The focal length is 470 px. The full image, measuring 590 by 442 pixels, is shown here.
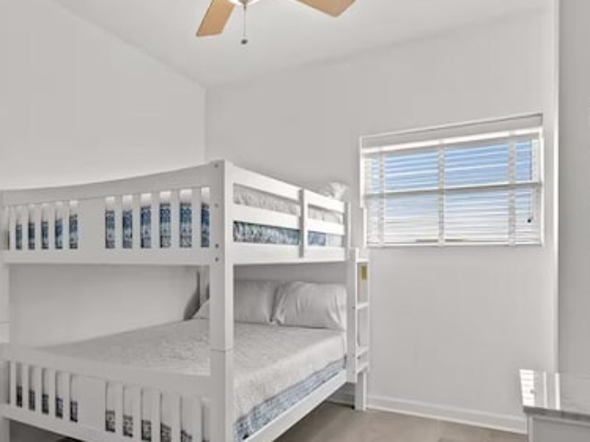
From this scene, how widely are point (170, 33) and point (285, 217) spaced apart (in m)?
1.64

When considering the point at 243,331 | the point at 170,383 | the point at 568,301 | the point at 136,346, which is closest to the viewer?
the point at 170,383

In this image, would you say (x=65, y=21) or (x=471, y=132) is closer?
(x=65, y=21)

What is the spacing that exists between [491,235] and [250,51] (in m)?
1.98

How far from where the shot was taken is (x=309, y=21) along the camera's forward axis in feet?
9.70

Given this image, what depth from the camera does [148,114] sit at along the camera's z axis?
332cm

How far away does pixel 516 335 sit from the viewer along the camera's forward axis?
2961mm

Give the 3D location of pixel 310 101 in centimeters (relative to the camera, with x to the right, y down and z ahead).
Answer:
(9, -88, 360)

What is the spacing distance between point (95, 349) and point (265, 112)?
7.50ft

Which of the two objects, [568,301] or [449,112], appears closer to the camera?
[568,301]

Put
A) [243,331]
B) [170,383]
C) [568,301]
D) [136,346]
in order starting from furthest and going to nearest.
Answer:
[243,331] → [136,346] → [568,301] → [170,383]

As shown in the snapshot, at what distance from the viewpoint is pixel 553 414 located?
3.32ft

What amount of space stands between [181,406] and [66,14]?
91.1 inches

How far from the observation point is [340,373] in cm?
290

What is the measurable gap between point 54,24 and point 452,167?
8.43 ft

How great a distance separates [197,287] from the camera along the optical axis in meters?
3.77

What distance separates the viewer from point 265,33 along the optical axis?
10.1ft

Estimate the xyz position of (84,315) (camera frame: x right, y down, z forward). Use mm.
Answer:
(-1247, 557, 2593)

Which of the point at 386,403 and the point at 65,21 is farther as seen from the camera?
the point at 386,403

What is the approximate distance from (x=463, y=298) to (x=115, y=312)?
2.19 meters

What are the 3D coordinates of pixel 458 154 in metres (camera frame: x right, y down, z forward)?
(1.02, -0.41, 3.25)

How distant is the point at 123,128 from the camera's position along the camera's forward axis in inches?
121

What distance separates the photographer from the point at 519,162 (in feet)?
10.2
